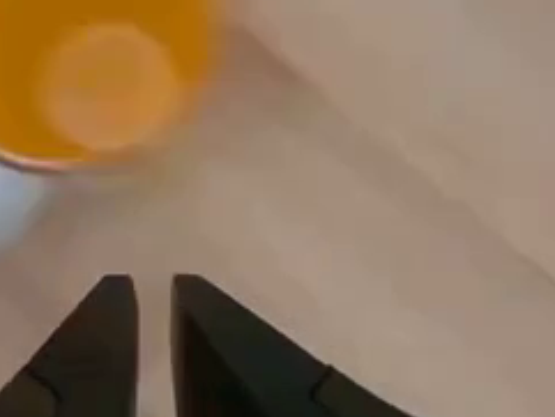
Operator: nearer the camera? the point at (93,300) or the point at (54,222)
Robot: The point at (93,300)
Operator: What is the Euclidean distance between the point at (93,300) and the point at (125,196)? Use centimeters.
Robot: 19.7 cm
Operator: Is the distance from the camera to the point at (293,146) smaller than the distance from the camera to the point at (77,406)?
Robot: No
